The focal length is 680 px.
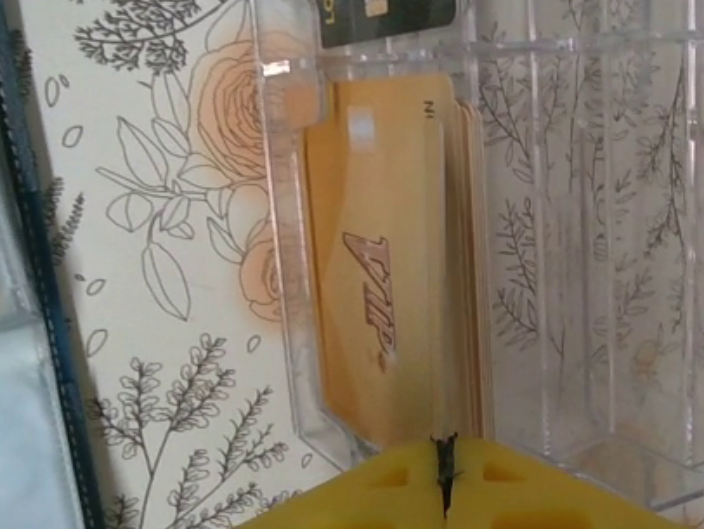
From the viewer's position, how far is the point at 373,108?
0.480ft

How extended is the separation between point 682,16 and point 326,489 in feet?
0.671

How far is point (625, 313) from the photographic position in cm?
22.5

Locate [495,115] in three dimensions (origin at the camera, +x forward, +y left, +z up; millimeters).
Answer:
(193, -42, 44)

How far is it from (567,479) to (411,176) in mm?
77

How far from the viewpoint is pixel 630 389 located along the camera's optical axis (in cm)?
23.3

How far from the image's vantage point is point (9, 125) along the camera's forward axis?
149mm

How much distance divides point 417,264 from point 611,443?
13.5 centimetres

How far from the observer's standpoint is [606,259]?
0.715 feet

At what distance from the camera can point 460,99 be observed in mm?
128

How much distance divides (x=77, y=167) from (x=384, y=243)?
71 mm

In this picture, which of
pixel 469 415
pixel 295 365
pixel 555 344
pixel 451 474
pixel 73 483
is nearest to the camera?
pixel 451 474

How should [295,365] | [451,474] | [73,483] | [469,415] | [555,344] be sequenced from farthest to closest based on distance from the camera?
[555,344], [295,365], [73,483], [469,415], [451,474]

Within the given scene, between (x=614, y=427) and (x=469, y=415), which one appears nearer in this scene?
(x=469, y=415)

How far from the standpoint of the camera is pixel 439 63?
130 millimetres

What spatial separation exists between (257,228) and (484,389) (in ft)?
0.235

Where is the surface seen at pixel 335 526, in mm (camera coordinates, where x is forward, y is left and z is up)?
(73, 2, -27)

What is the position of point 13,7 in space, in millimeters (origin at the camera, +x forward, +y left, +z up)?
(148, 71, 54)

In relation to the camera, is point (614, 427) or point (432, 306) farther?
point (614, 427)

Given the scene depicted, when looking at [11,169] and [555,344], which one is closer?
[11,169]

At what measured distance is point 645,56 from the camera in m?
0.208

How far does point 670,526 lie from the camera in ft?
0.217

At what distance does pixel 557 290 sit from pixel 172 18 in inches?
5.39
